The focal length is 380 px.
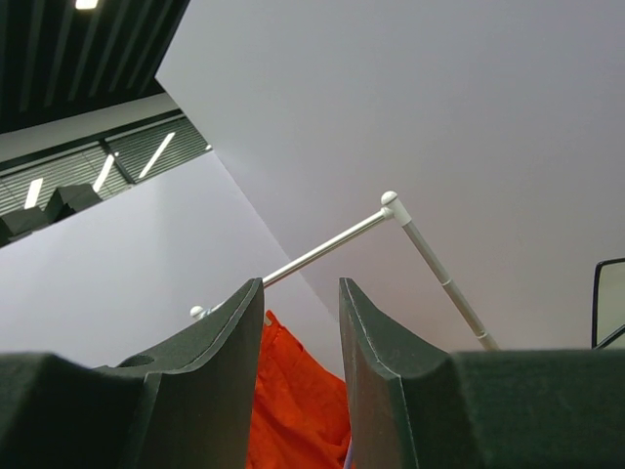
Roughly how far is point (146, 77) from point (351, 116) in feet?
10.03

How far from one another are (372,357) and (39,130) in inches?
139.53

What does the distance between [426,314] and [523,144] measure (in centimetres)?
51.9

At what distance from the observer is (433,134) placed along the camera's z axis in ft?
2.56

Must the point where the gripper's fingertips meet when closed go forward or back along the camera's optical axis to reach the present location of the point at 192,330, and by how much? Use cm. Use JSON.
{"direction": "back", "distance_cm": 5.4}

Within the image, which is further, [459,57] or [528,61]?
[459,57]

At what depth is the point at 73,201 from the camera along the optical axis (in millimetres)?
2204

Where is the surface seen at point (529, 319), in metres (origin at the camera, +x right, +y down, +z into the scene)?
(0.486, 0.186, 0.860)

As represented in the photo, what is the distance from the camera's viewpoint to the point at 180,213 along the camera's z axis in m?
1.09

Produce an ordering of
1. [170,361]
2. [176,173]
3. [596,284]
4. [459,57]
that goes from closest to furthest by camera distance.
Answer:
[170,361] → [596,284] → [459,57] → [176,173]

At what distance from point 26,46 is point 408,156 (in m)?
2.67

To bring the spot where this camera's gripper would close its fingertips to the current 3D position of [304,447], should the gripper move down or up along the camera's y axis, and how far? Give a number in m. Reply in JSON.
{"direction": "down", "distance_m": 0.454}

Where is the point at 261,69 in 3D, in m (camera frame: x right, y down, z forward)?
(-0.135, -0.416, 0.952)

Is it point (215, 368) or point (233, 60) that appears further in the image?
point (233, 60)

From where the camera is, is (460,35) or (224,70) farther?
(224,70)

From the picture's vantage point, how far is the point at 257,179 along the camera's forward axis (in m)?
1.17

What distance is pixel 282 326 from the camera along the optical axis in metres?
1.01

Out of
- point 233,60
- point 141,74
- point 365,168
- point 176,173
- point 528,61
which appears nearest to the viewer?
point 528,61

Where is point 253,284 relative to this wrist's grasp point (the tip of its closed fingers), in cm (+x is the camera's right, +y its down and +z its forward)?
(-1.6, -0.2, -1.2)

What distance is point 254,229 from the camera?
123.3cm

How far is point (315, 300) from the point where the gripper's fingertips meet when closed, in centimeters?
113.0

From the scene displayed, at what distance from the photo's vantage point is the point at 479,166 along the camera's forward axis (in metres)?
0.76

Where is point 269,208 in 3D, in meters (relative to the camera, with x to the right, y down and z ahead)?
(-0.145, -0.088, 1.206)

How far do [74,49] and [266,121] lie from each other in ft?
7.67

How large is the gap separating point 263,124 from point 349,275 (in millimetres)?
493

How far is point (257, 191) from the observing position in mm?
1197

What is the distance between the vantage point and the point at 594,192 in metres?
0.67
